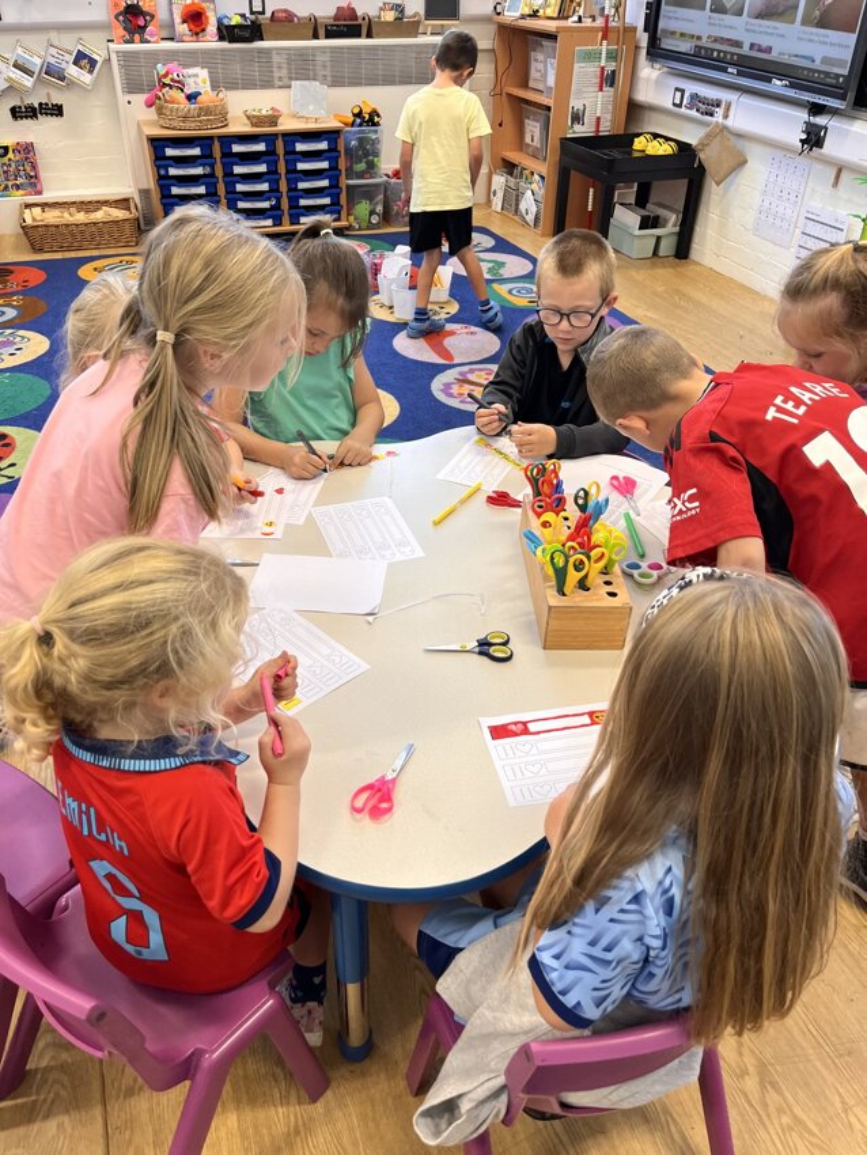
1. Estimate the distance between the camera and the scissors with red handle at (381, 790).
1.60 meters
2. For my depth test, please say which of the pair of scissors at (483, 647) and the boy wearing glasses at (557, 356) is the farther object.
the boy wearing glasses
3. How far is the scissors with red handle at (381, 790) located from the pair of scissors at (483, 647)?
0.33 meters
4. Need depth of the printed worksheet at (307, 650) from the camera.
1.83 meters
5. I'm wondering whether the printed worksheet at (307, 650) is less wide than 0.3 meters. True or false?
true
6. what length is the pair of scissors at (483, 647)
0.13 meters
